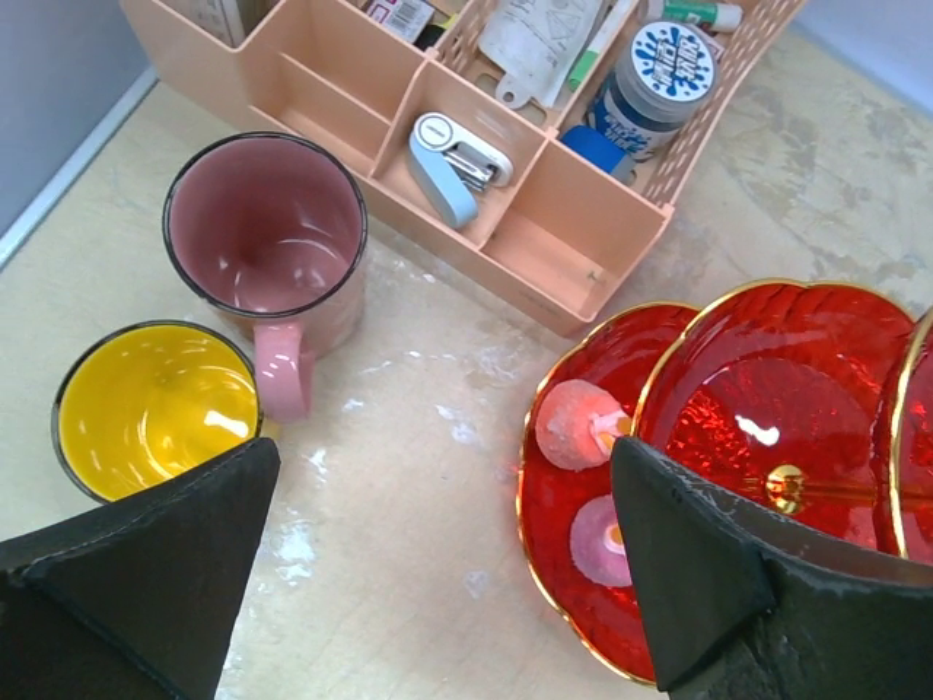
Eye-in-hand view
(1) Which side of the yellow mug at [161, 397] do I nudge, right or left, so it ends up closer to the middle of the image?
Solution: Left
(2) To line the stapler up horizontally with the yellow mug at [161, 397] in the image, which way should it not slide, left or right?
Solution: Right
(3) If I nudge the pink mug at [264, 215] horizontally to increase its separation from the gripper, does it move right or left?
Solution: Left
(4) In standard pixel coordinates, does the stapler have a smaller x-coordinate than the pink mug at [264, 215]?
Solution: No
